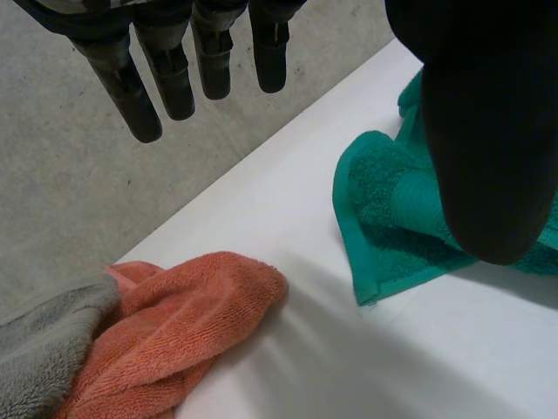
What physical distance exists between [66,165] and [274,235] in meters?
0.425

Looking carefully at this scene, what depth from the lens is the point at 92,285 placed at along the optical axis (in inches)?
12.48

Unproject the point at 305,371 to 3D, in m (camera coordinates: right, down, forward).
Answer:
(0.016, 0.101, 0.216)

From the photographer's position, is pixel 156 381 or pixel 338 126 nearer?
pixel 156 381

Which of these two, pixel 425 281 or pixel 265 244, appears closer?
pixel 425 281

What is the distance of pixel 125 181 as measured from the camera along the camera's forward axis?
24.64 inches

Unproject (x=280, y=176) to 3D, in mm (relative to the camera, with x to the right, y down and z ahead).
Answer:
(1, -52, 502)

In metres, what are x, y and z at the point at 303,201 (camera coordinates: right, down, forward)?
(0.028, -0.013, 0.398)

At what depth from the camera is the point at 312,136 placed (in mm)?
570

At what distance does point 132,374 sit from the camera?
8.55 inches

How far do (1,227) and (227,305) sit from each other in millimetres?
517

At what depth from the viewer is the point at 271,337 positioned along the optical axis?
25.4 cm

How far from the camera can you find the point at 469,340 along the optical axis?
17.8 cm

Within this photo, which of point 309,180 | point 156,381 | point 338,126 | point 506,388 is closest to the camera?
point 506,388

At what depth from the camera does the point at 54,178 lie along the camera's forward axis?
57.5 cm

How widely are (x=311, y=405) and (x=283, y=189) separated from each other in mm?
297

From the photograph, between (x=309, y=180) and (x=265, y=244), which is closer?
(x=265, y=244)

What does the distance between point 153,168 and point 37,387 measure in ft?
1.619

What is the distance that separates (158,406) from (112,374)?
36 millimetres

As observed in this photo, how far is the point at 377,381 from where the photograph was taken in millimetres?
186

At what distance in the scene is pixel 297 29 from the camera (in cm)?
72.6

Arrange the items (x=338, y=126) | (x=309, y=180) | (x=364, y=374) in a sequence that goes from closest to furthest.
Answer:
(x=364, y=374) < (x=309, y=180) < (x=338, y=126)

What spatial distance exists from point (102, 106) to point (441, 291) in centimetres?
60.2
